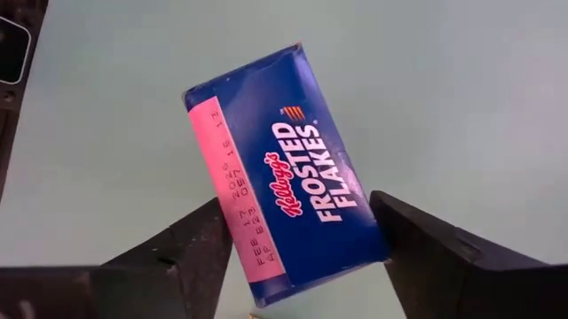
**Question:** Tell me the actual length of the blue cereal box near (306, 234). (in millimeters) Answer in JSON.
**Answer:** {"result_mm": 64}

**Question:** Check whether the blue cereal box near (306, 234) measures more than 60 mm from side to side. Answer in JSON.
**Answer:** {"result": false}

